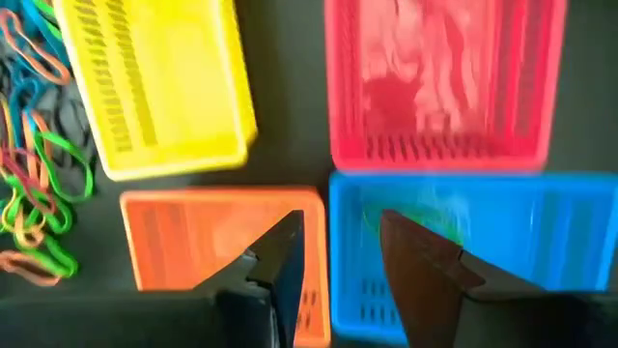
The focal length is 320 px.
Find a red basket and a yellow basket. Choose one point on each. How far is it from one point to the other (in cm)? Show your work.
Red basket: pixel (442, 64), depth ≈ 21.2 cm
Yellow basket: pixel (155, 49), depth ≈ 25.6 cm
Gap across the image ≈ 21.8 cm
Depth gap = 25.6 - 21.2 = 4.4 cm
Distance = √(gap across the image² + depth gap²) = √(21.8² + 4.4²) = 22.2 cm
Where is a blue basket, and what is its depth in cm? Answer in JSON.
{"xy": [535, 222], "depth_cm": 22.2}
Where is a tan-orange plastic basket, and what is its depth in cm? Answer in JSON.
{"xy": [194, 227], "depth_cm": 28.7}
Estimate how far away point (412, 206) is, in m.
0.24
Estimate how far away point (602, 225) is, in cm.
17.0
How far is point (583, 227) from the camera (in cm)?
18.2
